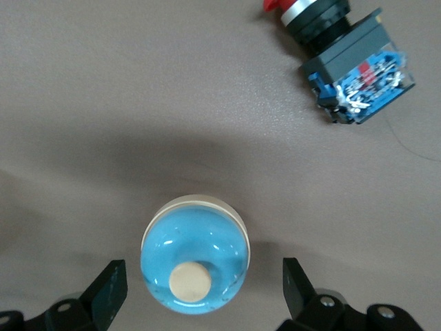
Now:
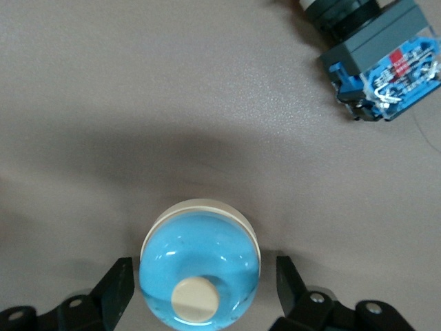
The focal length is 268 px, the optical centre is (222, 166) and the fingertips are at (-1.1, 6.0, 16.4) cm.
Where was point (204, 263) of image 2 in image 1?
[198, 250]
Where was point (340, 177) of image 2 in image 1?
[321, 174]
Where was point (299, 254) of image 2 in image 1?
[286, 245]
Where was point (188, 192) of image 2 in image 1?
[184, 189]
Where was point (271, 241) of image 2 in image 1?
[260, 232]
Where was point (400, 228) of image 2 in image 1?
[377, 220]
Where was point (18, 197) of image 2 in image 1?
[29, 194]
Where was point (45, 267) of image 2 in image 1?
[54, 258]
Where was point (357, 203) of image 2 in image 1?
[337, 198]
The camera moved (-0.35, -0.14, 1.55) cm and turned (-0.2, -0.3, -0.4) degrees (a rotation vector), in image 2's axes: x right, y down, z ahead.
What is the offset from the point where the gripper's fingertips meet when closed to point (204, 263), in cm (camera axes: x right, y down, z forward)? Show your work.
In image 1: (198, 250)
Lens distortion: small
With the camera's turn undone = (198, 250) rotated by (0.2, 0.3, 0.4) degrees = (199, 249)
Disparity in y = 249 - 263 = -14 px
Pixels from centre = 249 - 166 = 83 px
Depth = (focal length * move down - pixels from centre * move ahead) / disparity = (268 * (-0.14) - 83 * 1.55) / (-14) = (-37.52 - 128.65) / (-14) = -166.17 / (-14) = 11.9 cm
Right of the camera = (x - centre x) * depth / focal length = (204 - 222) * 11.9 / 268 = -0.8 cm
Down from the camera = (y - centre y) * depth / focal length = (263 - 166) * 11.9 / 268 = 4.3 cm
From the fingertips = (right, down, depth) - fingertips = (-0.8, 4.3, 11.9) - (-1.1, 6.0, 16.4) = (0.3, -1.7, -4.5) cm
Would the fingertips close on that exact spot? no
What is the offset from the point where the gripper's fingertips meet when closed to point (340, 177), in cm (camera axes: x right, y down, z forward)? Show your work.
In image 1: (321, 174)
Lens distortion: small
With the camera's turn undone = (321, 174) rotated by (0.2, 0.3, 0.4) degrees = (323, 174)
Disparity in x = 323 - 340 = -17 px
Pixels from centre = 323 - 222 = 101 px
Depth = (focal length * move right - pixels from centre * move ahead) / disparity = (268 * (-0.35) - 101 * 1.55) / (-17) = (-93.8 - 156.55) / (-17) = -250.35 / (-17) = 14.7 cm
Right of the camera = (x - centre x) * depth / focal length = (340 - 222) * 14.7 / 268 = 6.5 cm
Down from the camera = (y - centre y) * depth / focal length = (177 - 166) * 14.7 / 268 = 0.6 cm
From the fingertips = (right, down, depth) - fingertips = (6.5, 0.6, 14.7) - (-1.1, 6.0, 16.4) = (7.6, -5.4, -1.7) cm
Would the fingertips close on that exact spot? no
